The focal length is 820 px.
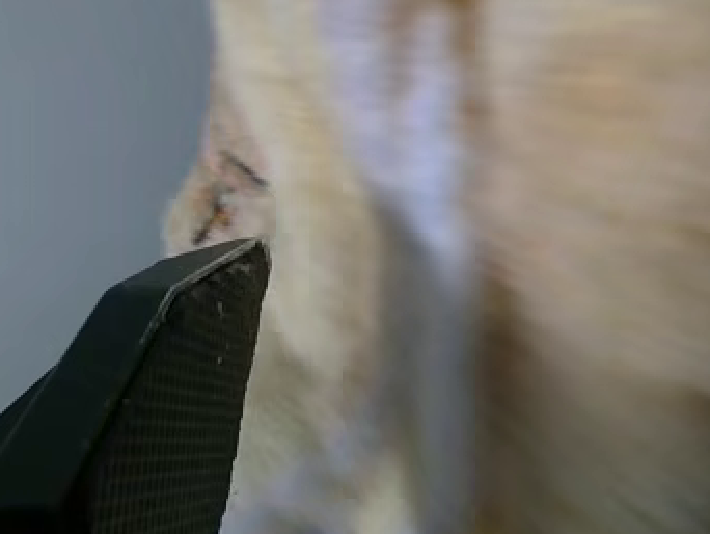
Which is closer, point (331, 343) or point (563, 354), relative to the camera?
point (563, 354)

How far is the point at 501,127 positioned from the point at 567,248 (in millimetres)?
13

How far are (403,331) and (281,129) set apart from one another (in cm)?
4.3

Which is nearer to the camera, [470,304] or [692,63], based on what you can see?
[692,63]

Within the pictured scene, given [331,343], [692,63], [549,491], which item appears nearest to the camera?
[692,63]

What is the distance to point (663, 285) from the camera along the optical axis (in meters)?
0.072

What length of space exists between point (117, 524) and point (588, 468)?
4.4 cm

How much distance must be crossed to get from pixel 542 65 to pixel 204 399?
0.049m

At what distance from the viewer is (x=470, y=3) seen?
0.263ft

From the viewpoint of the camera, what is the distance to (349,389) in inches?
4.54

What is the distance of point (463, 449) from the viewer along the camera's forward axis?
0.095 metres

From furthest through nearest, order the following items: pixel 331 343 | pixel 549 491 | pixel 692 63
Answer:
pixel 331 343 → pixel 549 491 → pixel 692 63

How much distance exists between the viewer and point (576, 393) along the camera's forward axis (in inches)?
3.16

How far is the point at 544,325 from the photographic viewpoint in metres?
0.081

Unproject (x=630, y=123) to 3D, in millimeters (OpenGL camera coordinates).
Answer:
(23, 12, -66)

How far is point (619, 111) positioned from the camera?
2.62 inches

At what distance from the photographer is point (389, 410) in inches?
4.19

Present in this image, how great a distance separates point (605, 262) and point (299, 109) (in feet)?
0.194

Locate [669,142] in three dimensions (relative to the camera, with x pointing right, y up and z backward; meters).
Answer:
(0.026, 0.010, -0.065)

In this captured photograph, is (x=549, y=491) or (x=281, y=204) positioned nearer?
(x=549, y=491)

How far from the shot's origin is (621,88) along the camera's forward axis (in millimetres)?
66

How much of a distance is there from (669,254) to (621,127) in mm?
13

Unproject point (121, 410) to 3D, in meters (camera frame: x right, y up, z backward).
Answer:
(-0.018, -0.011, -0.070)
